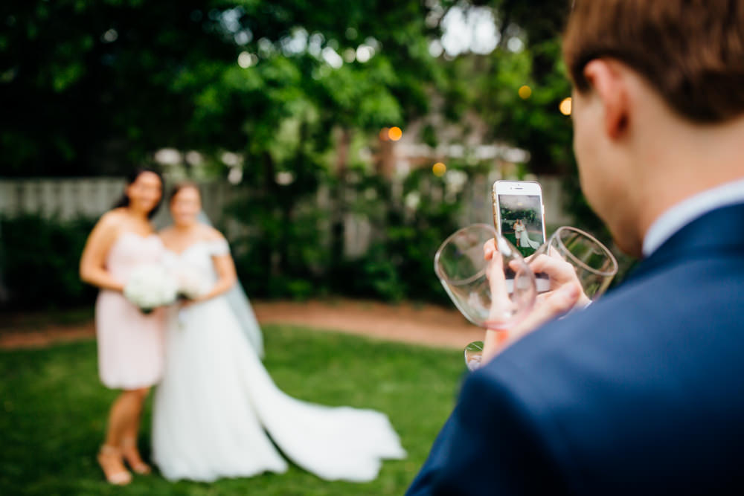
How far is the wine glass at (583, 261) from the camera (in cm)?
102.3
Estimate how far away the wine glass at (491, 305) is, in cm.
92.4
